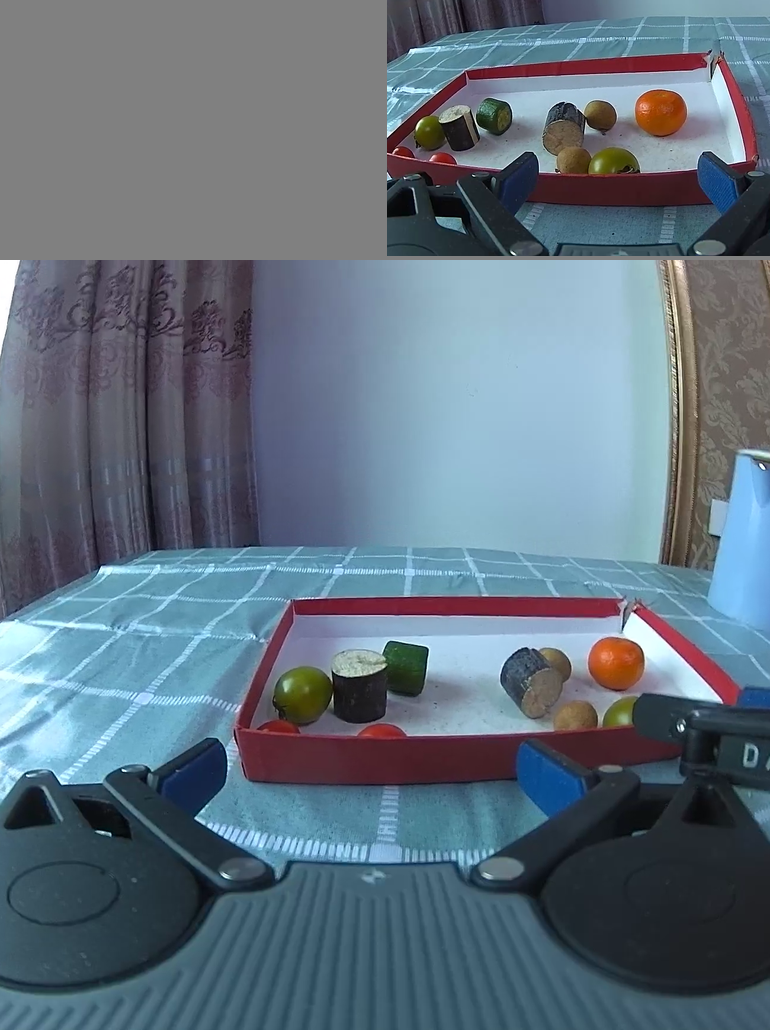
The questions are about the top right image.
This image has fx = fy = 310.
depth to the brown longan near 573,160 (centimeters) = 21.7
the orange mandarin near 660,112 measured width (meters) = 0.045
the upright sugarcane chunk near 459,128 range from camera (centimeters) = 26.0
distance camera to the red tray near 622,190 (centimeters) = 18.7
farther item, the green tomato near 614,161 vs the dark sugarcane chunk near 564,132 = dark sugarcane chunk
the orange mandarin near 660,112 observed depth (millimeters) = 257
